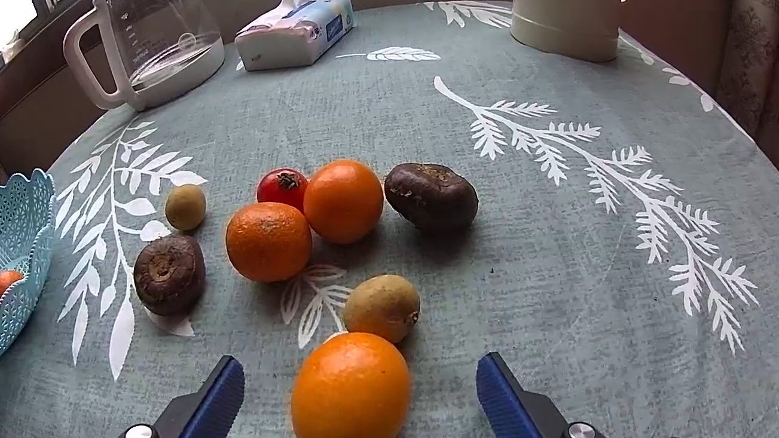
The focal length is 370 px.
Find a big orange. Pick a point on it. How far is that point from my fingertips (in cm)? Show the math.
Where the fingertips would meet: at (363, 362), depth ≈ 12.9 cm
Big orange: at (350, 399), depth ≈ 10.0 cm
Forward = object depth - fingertip depth = 10.0 - 12.9 = -2.9 cm
Right of the fingertips ≈ -0.4 cm
Down from the fingertips ≈ 0.3 cm
Straight-line distance = √(forward² + right² + down²) = √((-2.9)² + (-0.4)² + 0.3²) = 2.9 cm
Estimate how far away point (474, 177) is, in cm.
19.1
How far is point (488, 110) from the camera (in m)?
0.227
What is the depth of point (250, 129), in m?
0.267
